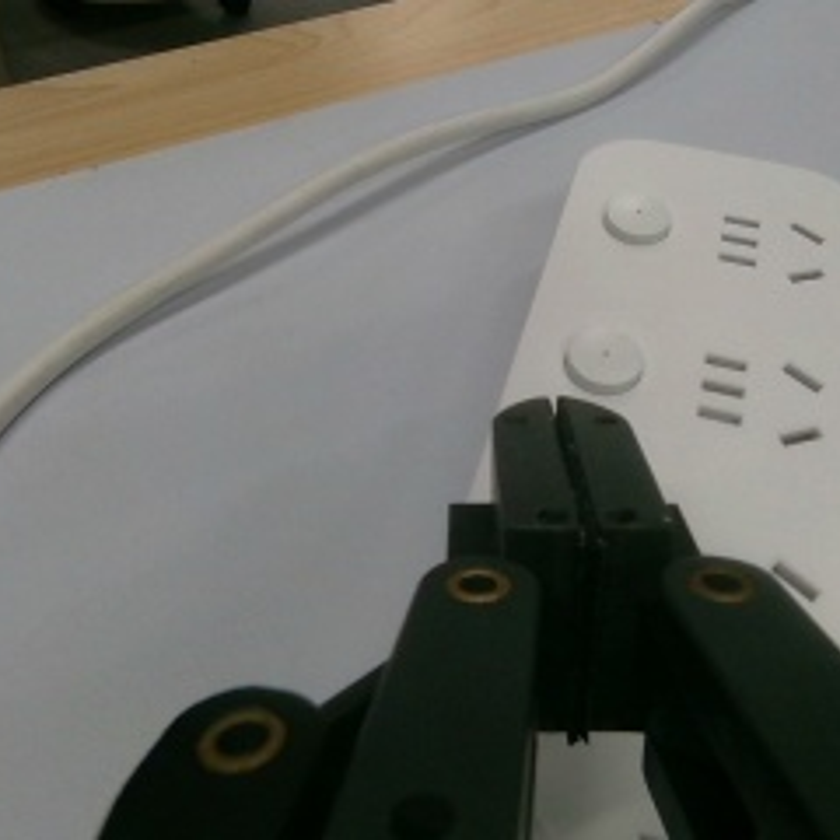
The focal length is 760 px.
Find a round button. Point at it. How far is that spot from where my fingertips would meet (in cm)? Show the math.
Where the fingertips would meet: at (541, 470), depth ≈ 11.4 cm
Round button: at (603, 355), depth ≈ 14.1 cm
Ahead = object depth − fingertip depth = 14.1 − 11.4 = 2.7 cm
Right of the fingertips ≈ 1.4 cm
Down from the fingertips ≈ -2.0 cm
Total distance = √(ahead² + right² + down²) = √(2.7² + 1.4² + (-2.0)²) = 3.6 cm
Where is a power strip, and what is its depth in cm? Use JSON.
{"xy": [701, 320], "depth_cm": 14.9}
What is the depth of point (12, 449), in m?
0.165
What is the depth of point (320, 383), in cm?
17.7
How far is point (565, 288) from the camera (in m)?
0.155
